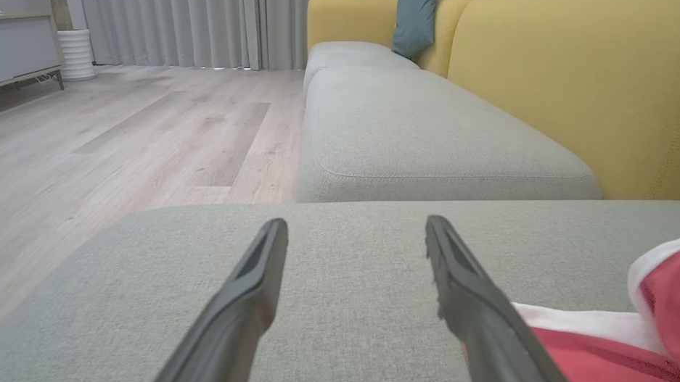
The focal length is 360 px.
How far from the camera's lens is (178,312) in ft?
0.884

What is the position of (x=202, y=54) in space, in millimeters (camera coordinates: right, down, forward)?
(-1339, -1331, 3506)

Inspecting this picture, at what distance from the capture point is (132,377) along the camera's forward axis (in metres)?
0.221

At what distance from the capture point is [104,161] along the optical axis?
143.9 cm

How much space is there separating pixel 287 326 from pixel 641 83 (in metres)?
0.731

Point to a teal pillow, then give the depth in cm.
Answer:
(415, 5), 174.8 cm

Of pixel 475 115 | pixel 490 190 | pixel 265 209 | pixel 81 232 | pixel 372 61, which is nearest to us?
pixel 265 209

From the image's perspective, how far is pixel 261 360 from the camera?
228 millimetres

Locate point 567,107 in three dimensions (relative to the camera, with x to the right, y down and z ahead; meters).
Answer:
(0.518, -0.191, 0.780)

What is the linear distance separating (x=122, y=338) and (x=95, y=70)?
3.792 m

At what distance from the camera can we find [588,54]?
2.387 ft

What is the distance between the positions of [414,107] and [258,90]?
2.085 metres

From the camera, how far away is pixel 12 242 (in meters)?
0.949

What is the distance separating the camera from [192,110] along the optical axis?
214.8 centimetres

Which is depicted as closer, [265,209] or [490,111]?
[265,209]

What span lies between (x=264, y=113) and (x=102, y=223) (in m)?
1.240

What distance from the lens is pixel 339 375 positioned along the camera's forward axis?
0.716 ft

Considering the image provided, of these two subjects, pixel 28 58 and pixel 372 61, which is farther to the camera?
pixel 28 58
